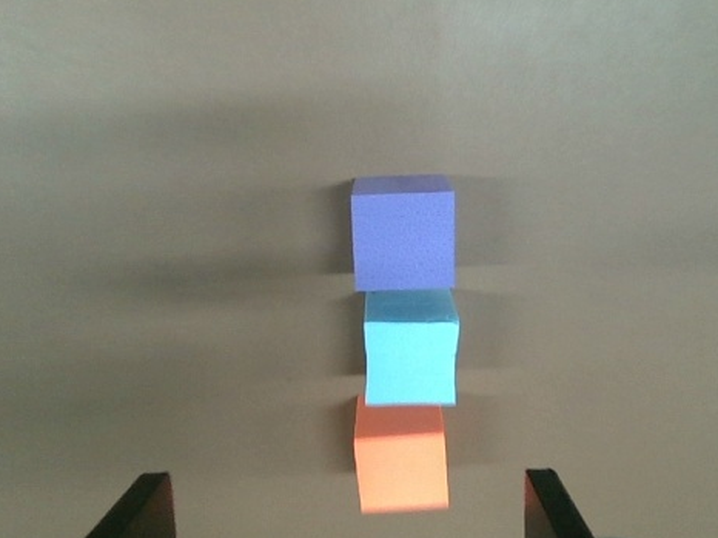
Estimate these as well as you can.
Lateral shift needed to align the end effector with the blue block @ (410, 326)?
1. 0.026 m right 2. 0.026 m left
1
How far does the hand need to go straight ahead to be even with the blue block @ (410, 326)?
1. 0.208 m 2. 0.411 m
1
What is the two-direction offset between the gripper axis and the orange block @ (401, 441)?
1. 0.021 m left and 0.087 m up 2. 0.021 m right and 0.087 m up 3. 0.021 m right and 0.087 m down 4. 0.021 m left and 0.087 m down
3
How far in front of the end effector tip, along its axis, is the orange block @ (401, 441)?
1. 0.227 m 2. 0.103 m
1
